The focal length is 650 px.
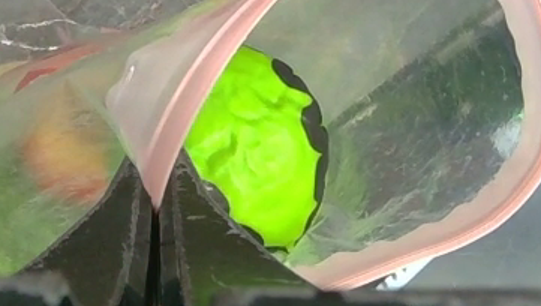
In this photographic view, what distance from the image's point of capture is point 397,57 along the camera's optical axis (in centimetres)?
23.9

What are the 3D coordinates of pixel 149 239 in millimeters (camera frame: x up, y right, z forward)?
(-13, -19, 100)

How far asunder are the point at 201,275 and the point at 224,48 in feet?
0.23

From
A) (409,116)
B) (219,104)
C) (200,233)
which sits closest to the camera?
(200,233)

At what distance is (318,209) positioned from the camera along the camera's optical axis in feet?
0.76

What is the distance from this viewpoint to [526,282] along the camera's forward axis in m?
0.59

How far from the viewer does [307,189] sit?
221mm

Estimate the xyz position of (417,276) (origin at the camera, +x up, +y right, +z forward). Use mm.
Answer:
(-94, 110, 539)

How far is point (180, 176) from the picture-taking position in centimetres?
12.3

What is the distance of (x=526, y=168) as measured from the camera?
0.22m

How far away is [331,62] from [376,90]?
0.02 metres

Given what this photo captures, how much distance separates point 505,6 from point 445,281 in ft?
1.21

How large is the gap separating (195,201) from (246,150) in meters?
0.10

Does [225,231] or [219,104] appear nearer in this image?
[225,231]

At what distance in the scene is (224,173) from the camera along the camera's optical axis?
0.667 feet

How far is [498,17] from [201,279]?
0.17 meters

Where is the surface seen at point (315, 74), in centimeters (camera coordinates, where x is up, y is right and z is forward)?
(2.9, 1.6, 24.2)

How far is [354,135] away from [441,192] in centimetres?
3.7

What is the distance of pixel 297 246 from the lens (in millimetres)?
230

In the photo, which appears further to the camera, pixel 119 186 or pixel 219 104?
pixel 219 104

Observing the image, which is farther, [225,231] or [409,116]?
[409,116]

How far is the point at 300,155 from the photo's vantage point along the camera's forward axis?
0.22m

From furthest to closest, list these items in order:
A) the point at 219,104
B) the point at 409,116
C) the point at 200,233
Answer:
the point at 409,116, the point at 219,104, the point at 200,233
